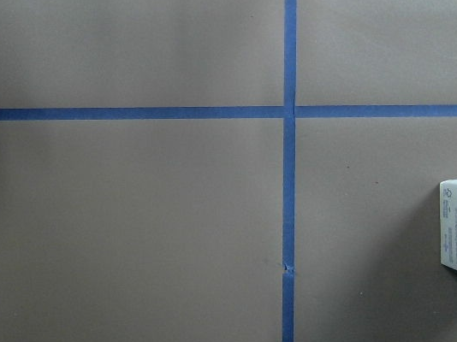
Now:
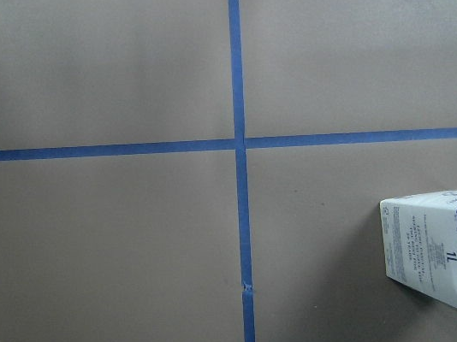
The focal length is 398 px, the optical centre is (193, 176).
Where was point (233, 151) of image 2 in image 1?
[281, 120]
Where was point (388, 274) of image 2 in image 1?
[442, 262]
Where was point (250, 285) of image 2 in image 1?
[291, 267]
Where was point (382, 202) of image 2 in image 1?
[442, 183]
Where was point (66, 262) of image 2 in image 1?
[93, 233]
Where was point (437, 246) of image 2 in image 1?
out of view
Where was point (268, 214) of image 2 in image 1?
[316, 190]
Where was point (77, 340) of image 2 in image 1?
[102, 317]
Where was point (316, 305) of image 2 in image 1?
[362, 291]
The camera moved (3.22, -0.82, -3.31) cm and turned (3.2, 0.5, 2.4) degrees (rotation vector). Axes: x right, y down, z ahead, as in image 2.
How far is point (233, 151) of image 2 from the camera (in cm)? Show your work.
In image 1: (281, 120)
Lens distortion: small
With the camera's turn undone = (281, 120) rotated by (-3.2, -0.5, -2.4) degrees = (275, 139)
Disparity in x = 275 - 233 = 42 px
Pixels from centre = 275 - 193 = 82 px
Depth = (focal length · move right - pixels from centre · move ahead) / disparity = (398 · 3.22 - 82 · (-3.31)) / 42 = (1281.56 - (-271.42)) / 42 = 1552.98 / 42 = 37.0 cm
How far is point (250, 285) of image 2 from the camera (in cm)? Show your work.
In image 1: (291, 267)
Lens distortion: small
With the camera's turn undone = (291, 267) rotated by (-3.2, -0.5, -2.4) degrees = (293, 286)
Disparity in x = 293 - 250 = 43 px
Pixels from centre = 293 - 193 = 100 px
Depth = (focal length · move right - pixels from centre · move ahead) / disparity = (398 · 3.22 - 100 · (-3.31)) / 43 = (1281.56 - (-331)) / 43 = 1612.56 / 43 = 37.5 cm
